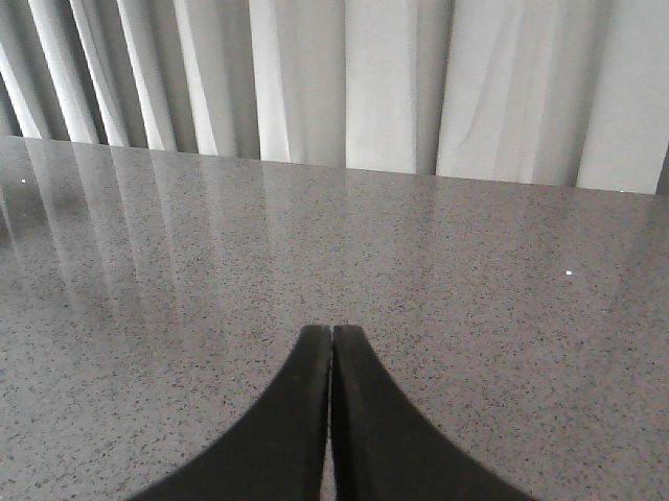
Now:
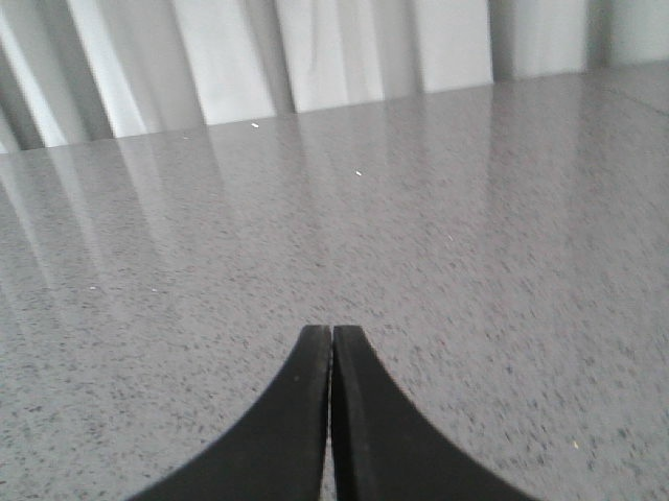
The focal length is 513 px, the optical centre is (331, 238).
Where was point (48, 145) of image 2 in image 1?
[201, 152]
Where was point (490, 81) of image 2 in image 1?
[653, 192]
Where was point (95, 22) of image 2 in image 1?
[270, 59]
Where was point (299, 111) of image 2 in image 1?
[439, 175]
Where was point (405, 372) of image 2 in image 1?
out of view
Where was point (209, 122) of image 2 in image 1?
[349, 165]
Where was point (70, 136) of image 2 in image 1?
[222, 149]
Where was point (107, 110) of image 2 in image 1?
[260, 135]
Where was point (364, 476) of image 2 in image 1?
on the gripper
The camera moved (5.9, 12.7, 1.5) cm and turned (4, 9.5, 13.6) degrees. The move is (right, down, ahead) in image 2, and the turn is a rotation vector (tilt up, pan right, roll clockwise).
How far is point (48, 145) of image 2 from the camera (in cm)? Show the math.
Match in image 1: (201, 152)
Lens distortion: small
Corrected for the turn = (201, 152) rotated by (-4, -9.5, -13.6) degrees = (94, 229)
Disparity in y = 229 − 145 = 84 px
Pixels from centre = 229 − 238 = -9 px
Depth = (focal length × move down − pixels from centre × move ahead) / disparity = (513 × 12.7 − (-9) × 1.5) / 84 = (6515.1 − (-13.5)) / 84 = 6528.6 / 84 = 77.7 cm
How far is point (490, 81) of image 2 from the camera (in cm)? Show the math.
Match in image 1: (653, 192)
Lens distortion: small
Corrected for the turn = (653, 192) rotated by (-4, -9.5, -13.6) degrees = (530, 172)
Disparity in y = 172 − 81 = 91 px
Pixels from centre = 172 − 238 = -66 px
Depth = (focal length × move down − pixels from centre × move ahead) / disparity = (513 × 12.7 − (-66) × 1.5) / 91 = (6515.1 − (-99)) / 91 = 6614.1 / 91 = 72.7 cm
